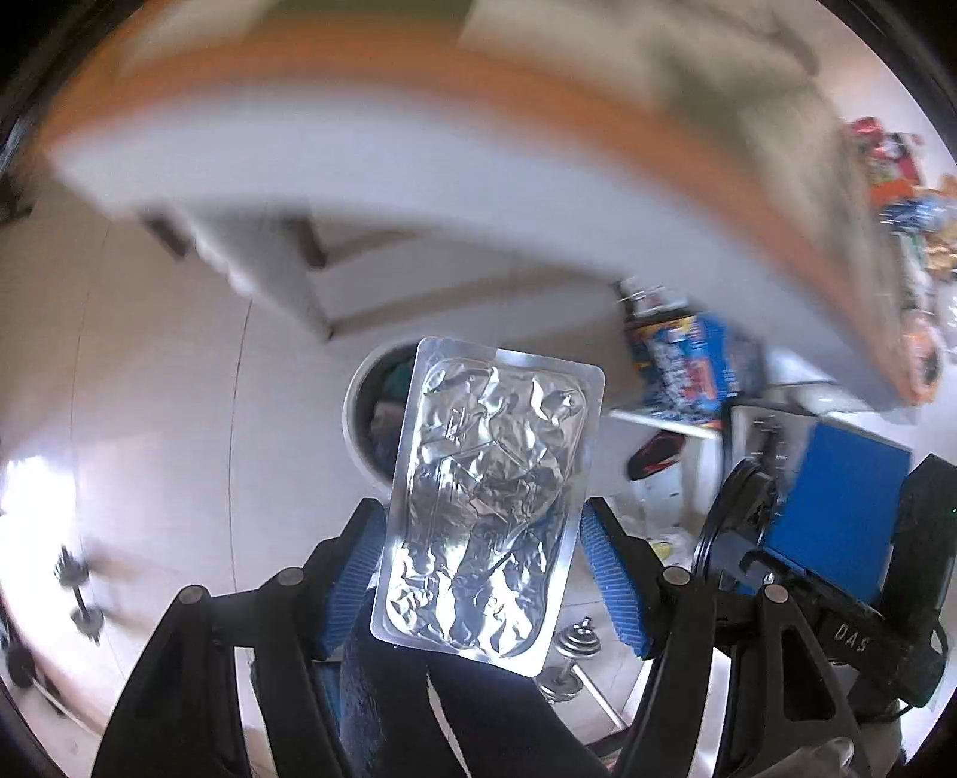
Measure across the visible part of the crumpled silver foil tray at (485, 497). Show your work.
Physical size ≈ 6.0 cm
Edges: (391, 490), (576, 525)
Size in pixels = √((576 - 391)² + (525 - 490)²) = 188 px
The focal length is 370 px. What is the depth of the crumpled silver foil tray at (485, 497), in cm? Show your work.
Distance = focal length · physical size / size in pixels = 370 · 6.0 / 188 = 11.8 cm
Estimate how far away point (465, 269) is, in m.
0.765
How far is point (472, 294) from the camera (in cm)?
77.1
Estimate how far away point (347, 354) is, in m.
0.702
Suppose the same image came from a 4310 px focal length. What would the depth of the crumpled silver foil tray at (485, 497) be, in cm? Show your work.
Distance = focal length · physical size / size in pixels = 4310 · 6.0 / 188 = 137.6 cm
